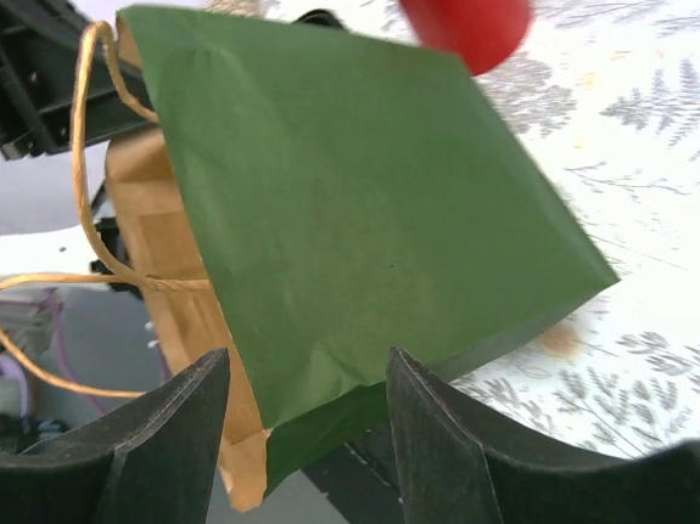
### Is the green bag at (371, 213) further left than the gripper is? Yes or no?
No

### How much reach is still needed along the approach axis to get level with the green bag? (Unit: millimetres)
Approx. 104 mm

